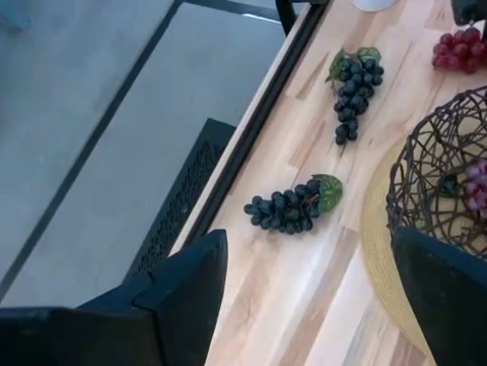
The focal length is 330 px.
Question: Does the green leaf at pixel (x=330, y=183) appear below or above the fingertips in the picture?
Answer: above

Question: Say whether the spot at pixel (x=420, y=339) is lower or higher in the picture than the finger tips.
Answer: lower

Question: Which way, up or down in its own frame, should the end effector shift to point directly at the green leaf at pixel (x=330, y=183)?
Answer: down

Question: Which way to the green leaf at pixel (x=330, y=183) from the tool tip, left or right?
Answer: right

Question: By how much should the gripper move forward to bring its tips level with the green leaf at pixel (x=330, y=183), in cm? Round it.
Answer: 35 cm

